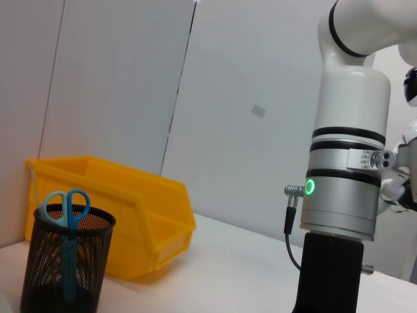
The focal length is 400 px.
Can you tell me whether the yellow bin located at column 124, row 218 or the pen holder located at column 62, row 264 is closer to the camera?
Answer:
The pen holder
How far from the camera would you say the scissors located at column 64, row 210 is? I need it in centimetres.
Answer:
43.5 cm
Roughly how far is point column 389, row 253 from the yellow bin located at column 124, row 218 in the actual scene? I need it in centimetres.
Answer:
240.5 cm
Give me the depth of point column 89, row 294. I need it in centimetres.
Answer:
40.0 cm
